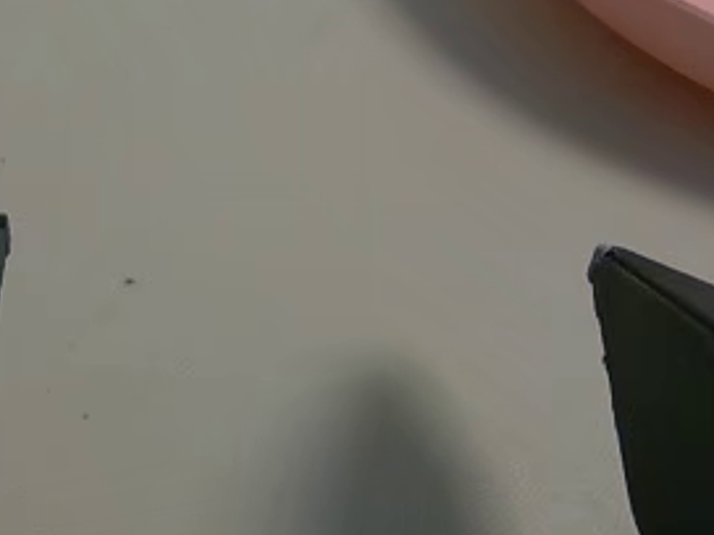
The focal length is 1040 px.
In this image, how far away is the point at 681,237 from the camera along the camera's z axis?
0.585 ft

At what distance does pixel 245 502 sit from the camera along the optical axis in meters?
0.136

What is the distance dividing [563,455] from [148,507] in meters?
0.055

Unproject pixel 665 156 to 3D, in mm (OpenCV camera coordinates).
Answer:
(54, -20, 191)

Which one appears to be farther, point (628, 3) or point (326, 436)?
point (628, 3)

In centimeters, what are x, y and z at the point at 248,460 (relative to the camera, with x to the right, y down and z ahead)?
(-1.5, 2.6, 14.0)

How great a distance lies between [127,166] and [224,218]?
0.021m

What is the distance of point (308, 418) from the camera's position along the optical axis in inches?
5.72

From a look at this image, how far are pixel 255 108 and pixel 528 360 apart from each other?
0.224ft

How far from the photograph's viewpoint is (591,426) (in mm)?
149

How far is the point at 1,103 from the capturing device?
184mm

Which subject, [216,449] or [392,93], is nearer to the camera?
[216,449]

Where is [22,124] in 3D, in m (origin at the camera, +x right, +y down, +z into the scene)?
(-0.061, -0.026, 0.181)

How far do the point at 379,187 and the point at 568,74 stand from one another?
0.168 ft

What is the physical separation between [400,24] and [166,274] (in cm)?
7.8

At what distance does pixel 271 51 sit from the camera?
19.8cm

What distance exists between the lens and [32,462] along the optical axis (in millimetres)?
137

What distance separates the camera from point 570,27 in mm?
214

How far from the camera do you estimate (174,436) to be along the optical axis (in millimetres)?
142

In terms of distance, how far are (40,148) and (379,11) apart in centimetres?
7.5

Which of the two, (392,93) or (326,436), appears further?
(392,93)
